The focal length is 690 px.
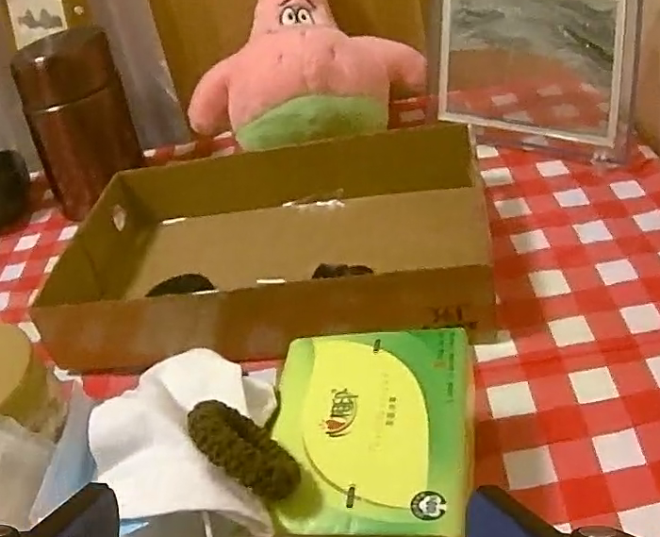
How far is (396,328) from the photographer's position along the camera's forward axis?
1.407ft

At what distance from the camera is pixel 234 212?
618mm

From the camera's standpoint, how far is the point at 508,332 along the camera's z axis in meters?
0.435

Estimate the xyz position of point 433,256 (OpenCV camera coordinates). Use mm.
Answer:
(76, -9, 518)

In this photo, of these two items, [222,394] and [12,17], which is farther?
[12,17]

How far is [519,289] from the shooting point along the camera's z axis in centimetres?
46.8

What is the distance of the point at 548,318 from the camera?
0.439 m

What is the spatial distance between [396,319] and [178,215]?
0.278 m

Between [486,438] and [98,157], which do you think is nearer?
[486,438]

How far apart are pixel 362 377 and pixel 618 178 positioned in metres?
0.354

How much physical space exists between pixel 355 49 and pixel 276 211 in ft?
0.555

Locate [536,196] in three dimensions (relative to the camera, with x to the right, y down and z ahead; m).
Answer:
(0.168, -0.060, 0.558)

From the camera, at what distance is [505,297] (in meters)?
0.463

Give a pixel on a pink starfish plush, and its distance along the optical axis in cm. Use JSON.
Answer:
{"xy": [294, 61], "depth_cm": 60.3}

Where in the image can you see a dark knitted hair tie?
(242, 440)

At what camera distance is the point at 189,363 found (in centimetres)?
32.1

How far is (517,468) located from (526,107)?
1.192 feet

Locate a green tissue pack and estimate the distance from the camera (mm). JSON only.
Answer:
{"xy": [375, 458], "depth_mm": 278}

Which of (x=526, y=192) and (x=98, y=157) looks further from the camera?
(x=98, y=157)

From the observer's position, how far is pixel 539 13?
0.567 metres

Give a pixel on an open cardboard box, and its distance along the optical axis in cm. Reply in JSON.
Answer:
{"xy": [266, 317], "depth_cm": 43.5}
